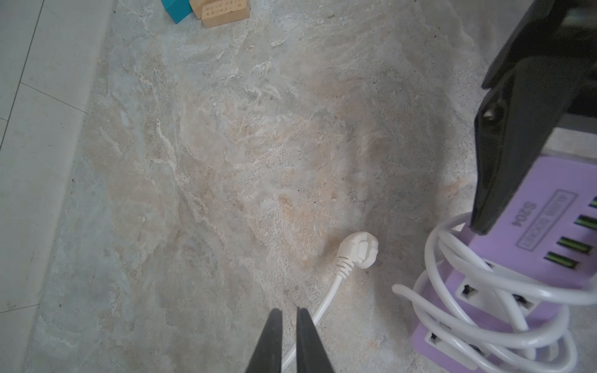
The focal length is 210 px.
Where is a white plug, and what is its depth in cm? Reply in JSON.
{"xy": [357, 250], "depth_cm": 21.5}
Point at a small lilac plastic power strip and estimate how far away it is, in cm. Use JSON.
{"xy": [502, 247], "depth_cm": 12.0}
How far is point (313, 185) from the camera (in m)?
0.257
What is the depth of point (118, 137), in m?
0.344
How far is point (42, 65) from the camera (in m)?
0.334
